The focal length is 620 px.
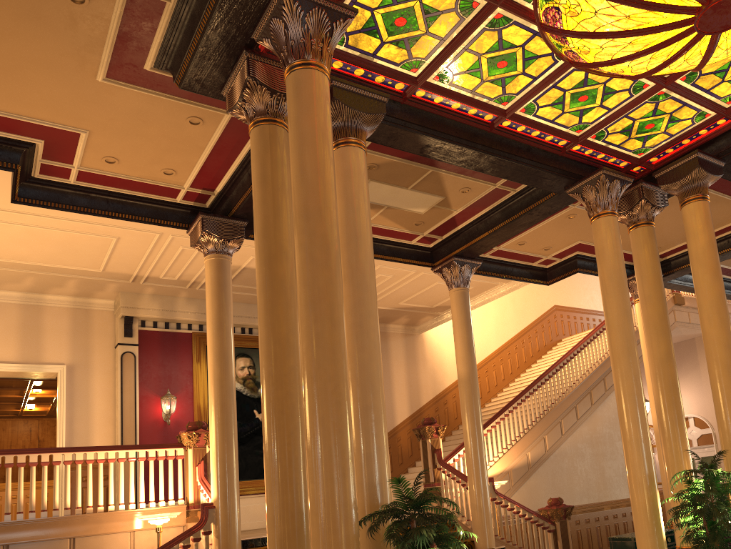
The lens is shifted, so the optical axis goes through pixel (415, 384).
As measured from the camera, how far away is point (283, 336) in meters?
5.25

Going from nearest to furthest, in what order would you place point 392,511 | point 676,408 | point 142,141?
1. point 392,511
2. point 142,141
3. point 676,408

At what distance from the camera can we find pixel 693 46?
18.1 ft

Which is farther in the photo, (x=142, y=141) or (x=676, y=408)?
(x=676, y=408)

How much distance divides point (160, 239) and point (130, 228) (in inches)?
21.7

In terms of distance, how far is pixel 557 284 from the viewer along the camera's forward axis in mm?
20342

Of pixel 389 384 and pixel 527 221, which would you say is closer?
pixel 527 221

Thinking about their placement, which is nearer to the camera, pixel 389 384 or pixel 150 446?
pixel 150 446

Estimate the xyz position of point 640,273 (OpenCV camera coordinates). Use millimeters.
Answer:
(3163, -1571, 8735)

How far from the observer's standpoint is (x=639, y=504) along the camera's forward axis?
7.70 meters

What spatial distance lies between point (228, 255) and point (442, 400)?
9.12 metres

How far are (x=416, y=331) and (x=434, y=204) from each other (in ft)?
24.3

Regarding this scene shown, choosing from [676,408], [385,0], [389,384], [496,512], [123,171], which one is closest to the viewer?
[385,0]

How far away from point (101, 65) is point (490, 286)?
9.33 meters

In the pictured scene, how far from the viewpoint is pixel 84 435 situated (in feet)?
38.5

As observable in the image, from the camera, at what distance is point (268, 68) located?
5.52 meters

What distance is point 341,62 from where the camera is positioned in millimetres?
6123

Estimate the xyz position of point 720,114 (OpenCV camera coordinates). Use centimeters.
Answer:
(371, -331, 761)

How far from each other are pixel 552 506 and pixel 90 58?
9.44m

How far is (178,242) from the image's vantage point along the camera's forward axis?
10098 millimetres

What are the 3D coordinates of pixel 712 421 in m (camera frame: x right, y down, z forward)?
(8.75, 1.06, 18.20)

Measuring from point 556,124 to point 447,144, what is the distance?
4.69ft

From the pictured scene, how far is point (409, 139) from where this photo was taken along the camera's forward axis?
7.05m
